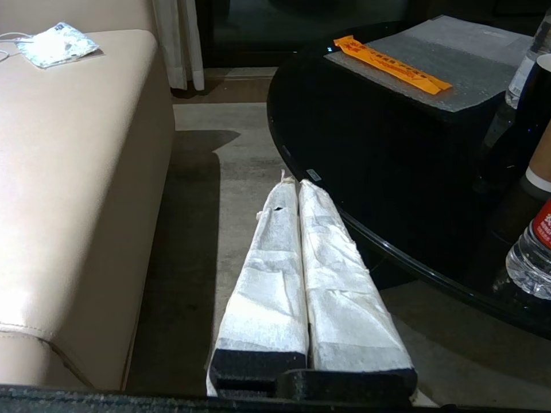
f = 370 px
The depth of the spot at pixel [286, 76] is 28.7 in.
The distance from the camera to the spot at pixel [494, 250] comes out to 16.4 in.
Looking through the camera, the spot at pixel [321, 147] is about 21.8 in away.
